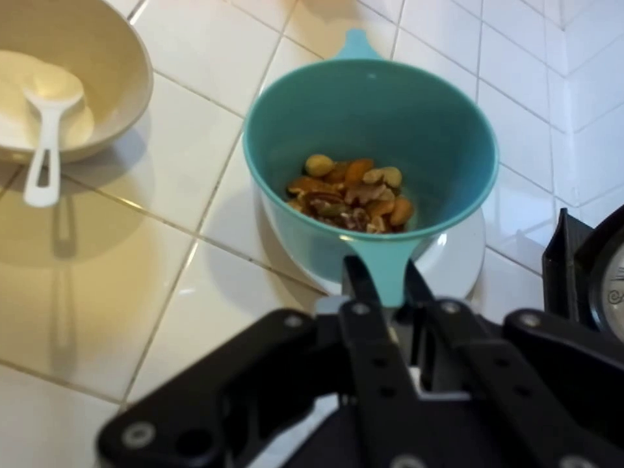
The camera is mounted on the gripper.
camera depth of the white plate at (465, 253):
41 centimeters
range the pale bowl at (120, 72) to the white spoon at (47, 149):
9 centimeters
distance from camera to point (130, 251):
29 centimeters
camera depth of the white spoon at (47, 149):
23 centimeters
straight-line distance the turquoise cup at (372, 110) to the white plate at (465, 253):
23 centimeters
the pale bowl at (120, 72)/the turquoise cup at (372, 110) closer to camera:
The turquoise cup
